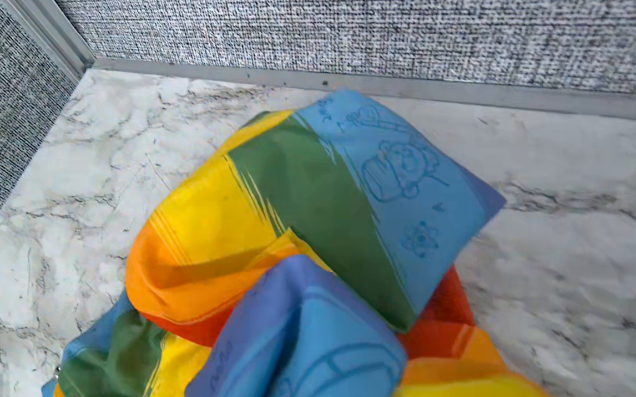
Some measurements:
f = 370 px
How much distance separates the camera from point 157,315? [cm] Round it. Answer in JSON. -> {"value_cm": 20}
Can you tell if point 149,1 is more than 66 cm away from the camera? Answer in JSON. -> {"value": false}
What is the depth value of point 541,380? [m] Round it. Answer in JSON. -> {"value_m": 0.24}
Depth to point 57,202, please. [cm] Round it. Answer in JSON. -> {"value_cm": 38}
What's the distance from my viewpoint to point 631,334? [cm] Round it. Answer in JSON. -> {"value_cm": 25}
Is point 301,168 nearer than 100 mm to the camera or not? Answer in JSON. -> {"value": false}
